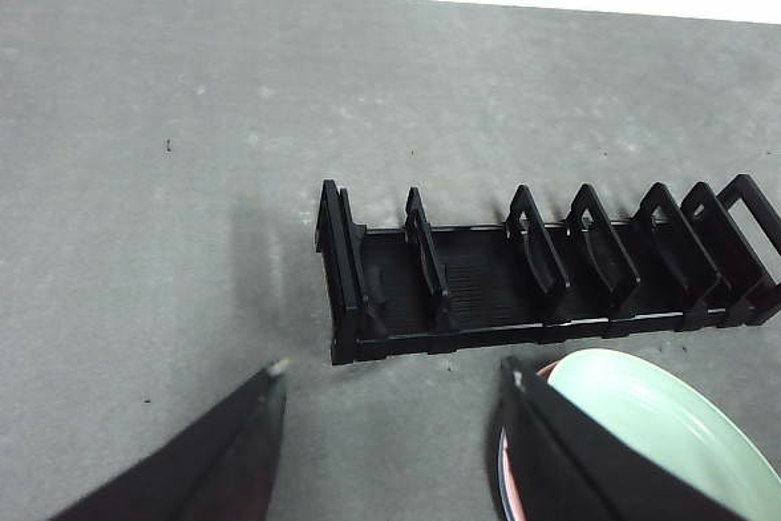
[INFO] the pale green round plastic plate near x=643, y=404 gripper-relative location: right 192 mm, then down 220 mm, then forward 291 mm
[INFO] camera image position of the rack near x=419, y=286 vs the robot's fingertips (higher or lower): higher
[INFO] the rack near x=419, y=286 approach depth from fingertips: 351 mm
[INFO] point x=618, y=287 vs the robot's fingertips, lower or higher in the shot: higher
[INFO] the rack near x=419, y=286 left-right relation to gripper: right
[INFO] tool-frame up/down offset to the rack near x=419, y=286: down 146 mm
